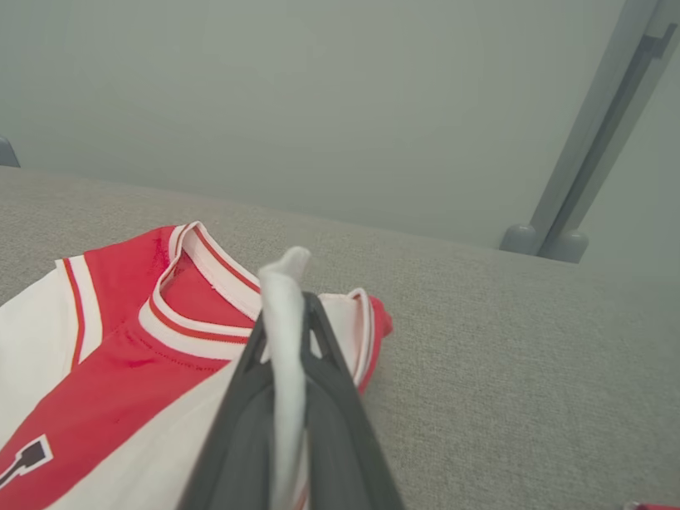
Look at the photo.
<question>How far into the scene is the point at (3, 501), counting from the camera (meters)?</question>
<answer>0.124 m</answer>
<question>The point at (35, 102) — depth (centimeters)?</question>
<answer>63.6 cm</answer>
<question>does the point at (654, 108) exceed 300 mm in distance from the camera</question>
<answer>yes</answer>
